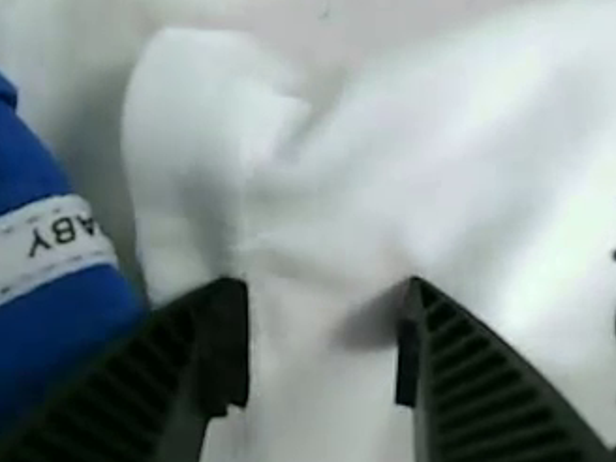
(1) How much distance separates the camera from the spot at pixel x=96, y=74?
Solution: 5.0 in
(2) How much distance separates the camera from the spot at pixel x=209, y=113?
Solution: 4.9 in
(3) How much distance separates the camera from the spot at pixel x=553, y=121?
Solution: 5.2 in
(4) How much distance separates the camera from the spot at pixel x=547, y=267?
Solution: 5.5 in
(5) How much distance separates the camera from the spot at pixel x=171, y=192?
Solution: 5.1 in
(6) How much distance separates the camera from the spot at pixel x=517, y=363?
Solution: 4.3 in
